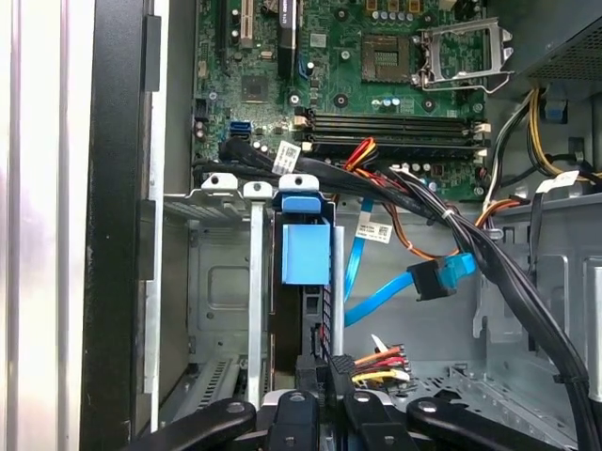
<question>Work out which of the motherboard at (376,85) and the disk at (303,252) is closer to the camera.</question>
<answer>The disk.</answer>
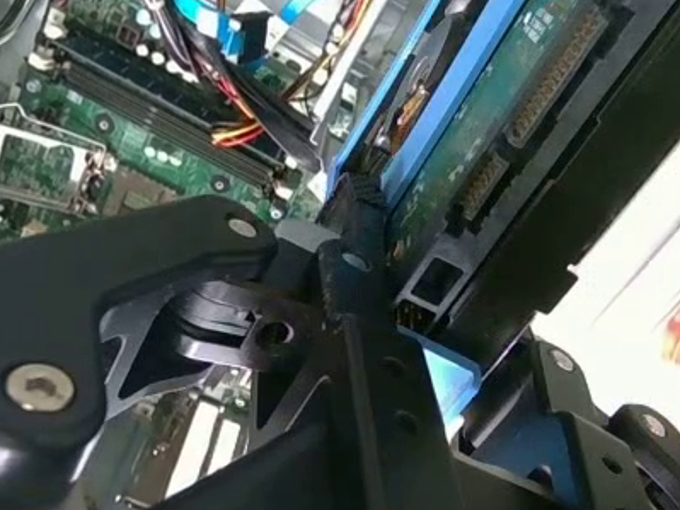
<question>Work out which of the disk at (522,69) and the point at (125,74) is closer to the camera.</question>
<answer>The disk at (522,69).</answer>
